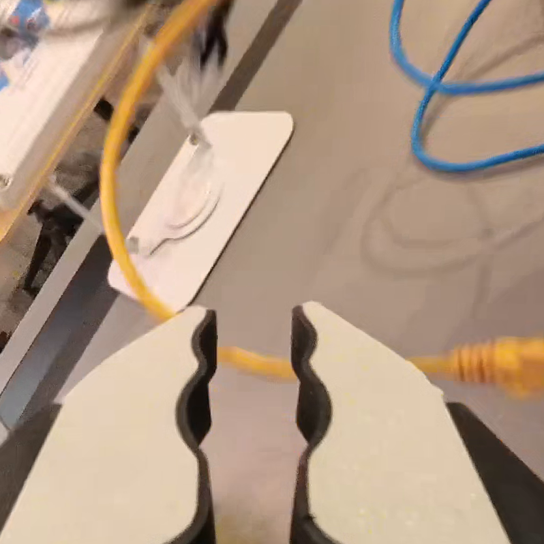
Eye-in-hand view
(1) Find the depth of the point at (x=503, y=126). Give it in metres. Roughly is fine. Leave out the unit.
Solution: 0.38
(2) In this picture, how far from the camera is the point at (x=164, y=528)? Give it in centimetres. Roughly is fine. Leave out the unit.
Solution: 7
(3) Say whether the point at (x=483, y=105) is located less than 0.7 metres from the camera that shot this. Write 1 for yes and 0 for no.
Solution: 1
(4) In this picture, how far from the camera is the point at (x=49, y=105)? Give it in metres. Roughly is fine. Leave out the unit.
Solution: 0.40
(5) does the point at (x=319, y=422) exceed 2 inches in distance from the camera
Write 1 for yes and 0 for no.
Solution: 1
